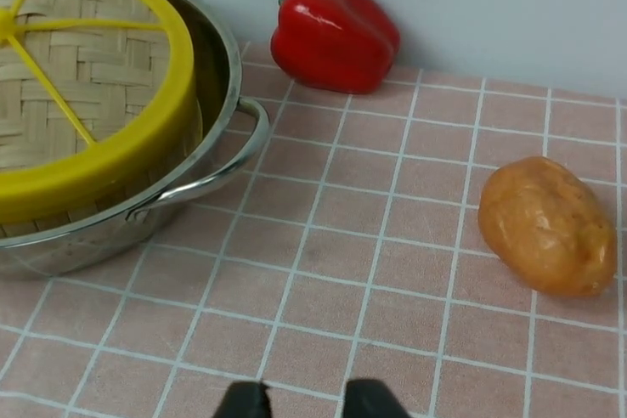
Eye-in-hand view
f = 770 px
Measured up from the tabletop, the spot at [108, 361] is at 0 in.
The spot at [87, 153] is 3 in above the tabletop.
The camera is 15 in above the tabletop.
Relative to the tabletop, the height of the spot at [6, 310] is 0 in.
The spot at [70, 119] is 4 in above the tabletop.
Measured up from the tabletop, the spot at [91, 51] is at 4 in.
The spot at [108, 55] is 4 in above the tabletop.
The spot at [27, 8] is 4 in above the tabletop.
